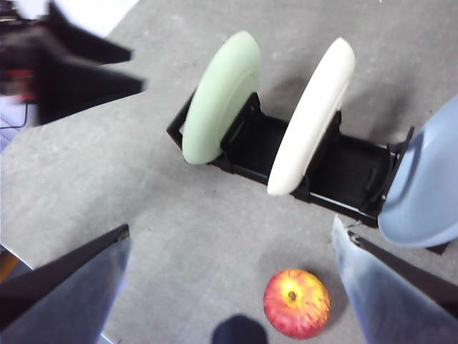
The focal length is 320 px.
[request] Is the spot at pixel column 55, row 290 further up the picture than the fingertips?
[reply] No.
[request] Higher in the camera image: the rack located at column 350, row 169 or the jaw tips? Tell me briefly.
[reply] The rack located at column 350, row 169 is higher in the camera image.
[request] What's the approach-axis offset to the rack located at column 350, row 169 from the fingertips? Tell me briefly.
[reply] 31.7 centimeters forward.
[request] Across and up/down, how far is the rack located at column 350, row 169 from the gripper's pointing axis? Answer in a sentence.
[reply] It's 16.6 centimeters right and 9.3 centimeters down.
